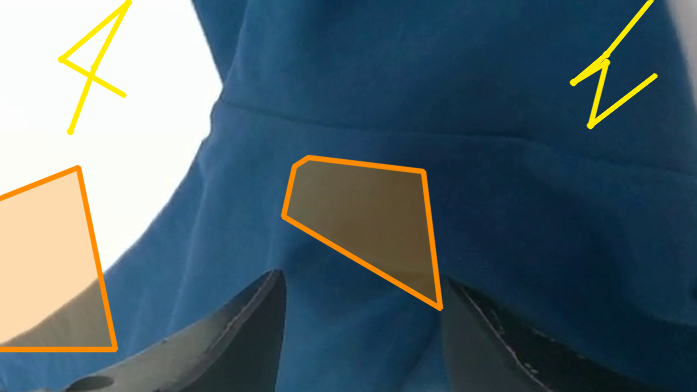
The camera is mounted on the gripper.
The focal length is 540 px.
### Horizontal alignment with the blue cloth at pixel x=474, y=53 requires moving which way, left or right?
right

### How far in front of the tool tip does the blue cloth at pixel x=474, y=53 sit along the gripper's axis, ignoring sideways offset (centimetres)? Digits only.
3.0

